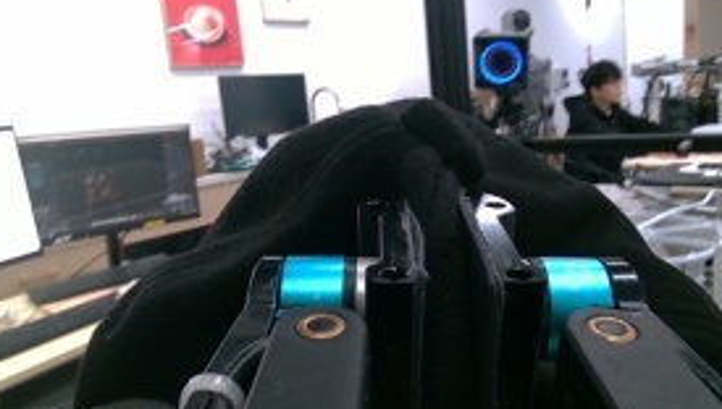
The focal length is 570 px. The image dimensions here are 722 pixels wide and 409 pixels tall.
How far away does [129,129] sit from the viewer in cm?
187.0

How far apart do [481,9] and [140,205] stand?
12.440ft

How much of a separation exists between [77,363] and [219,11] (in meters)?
2.576

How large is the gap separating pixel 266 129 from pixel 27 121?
4.213 ft

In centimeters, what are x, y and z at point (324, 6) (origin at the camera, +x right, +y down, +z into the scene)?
(-25.0, -136.2, 393.7)

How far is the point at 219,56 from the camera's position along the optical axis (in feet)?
11.274

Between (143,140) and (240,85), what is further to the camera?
(240,85)

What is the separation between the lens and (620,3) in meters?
5.198

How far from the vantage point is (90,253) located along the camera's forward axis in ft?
6.947

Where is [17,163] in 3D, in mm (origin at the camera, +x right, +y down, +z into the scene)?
(-927, -110, 1554)

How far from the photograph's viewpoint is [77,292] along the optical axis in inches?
67.65

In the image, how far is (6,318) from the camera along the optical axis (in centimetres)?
154.3

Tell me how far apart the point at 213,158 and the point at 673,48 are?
410.9 centimetres

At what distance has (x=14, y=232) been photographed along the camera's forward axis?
1.537m

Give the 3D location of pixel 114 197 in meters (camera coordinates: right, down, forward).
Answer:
(-0.784, -0.021, 1.831)

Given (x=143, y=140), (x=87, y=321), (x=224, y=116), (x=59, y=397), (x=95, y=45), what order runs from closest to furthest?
(x=59, y=397) → (x=87, y=321) → (x=143, y=140) → (x=95, y=45) → (x=224, y=116)

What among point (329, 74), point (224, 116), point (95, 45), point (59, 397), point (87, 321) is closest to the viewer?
point (59, 397)

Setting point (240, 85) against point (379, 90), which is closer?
point (240, 85)

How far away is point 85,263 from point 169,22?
168.8 centimetres

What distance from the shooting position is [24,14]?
108.73 inches

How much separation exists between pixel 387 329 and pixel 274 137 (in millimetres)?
3568

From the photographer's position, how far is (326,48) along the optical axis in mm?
3951
